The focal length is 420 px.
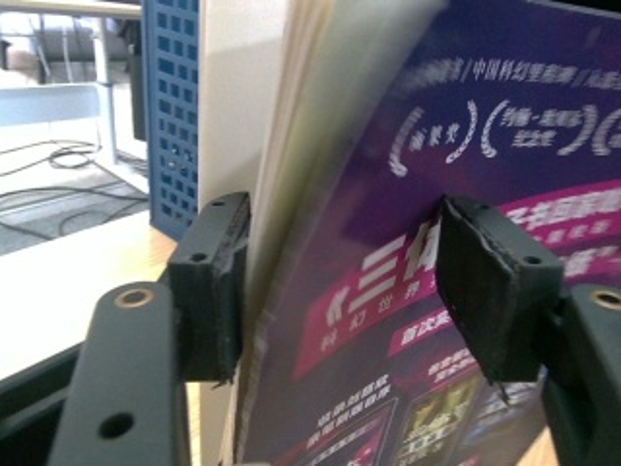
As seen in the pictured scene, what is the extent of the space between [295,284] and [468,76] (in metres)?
0.060

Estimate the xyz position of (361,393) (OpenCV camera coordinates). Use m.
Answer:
(0.017, 0.053, 0.140)

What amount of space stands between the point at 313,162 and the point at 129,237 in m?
0.405

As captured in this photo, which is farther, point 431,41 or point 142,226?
point 142,226

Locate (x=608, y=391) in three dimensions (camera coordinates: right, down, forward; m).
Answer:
(0.039, 0.021, 0.054)

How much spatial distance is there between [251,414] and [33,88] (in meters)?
1.838

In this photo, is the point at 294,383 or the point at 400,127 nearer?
the point at 400,127

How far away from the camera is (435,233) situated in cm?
10.8

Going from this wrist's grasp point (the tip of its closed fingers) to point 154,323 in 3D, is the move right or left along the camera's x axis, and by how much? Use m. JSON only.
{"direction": "left", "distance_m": 0.037}

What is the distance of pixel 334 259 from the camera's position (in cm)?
10.1

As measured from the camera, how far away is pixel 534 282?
0.071 metres

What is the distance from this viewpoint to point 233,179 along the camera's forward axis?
0.114m

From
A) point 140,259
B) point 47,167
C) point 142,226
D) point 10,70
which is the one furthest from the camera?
point 10,70

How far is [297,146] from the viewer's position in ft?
0.274

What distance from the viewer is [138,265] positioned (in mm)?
407

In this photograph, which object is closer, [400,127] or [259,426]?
[400,127]

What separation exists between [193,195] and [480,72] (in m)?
0.356

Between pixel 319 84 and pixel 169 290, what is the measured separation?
4.7 cm

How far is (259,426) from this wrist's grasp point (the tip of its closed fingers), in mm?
59

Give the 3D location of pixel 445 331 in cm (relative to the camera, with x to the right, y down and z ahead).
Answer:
(4.6, 3.3, 14.3)

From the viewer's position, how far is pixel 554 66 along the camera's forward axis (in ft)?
0.333

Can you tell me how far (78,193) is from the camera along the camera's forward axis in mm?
1712

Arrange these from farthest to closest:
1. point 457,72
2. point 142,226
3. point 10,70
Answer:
1. point 10,70
2. point 142,226
3. point 457,72

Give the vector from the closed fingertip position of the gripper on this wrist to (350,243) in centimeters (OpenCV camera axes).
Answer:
(-0.3, 0.1, -1.1)

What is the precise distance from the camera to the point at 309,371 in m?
0.118

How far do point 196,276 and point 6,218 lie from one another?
1747mm

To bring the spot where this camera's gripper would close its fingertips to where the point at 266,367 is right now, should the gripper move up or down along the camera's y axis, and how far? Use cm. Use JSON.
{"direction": "down", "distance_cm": 3.1}
